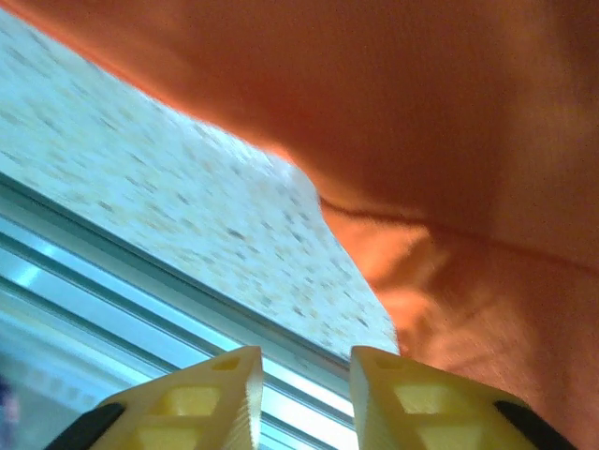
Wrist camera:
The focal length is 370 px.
closer to camera (the surface at (327, 73) vs the surface at (68, 284)) - the surface at (327, 73)
extra depth of the surface at (16, 418) over the surface at (252, 238) - 4.6 in
the surface at (180, 116) depth estimate - 4.7 in
the surface at (533, 312) camera distance - 5.1 in
depth of the surface at (316, 196) - 4.9 in
real distance the surface at (68, 284) to the surface at (180, 116) - 4.3 in
d(the surface at (16, 418), the surface at (316, 196)) - 11.1 in
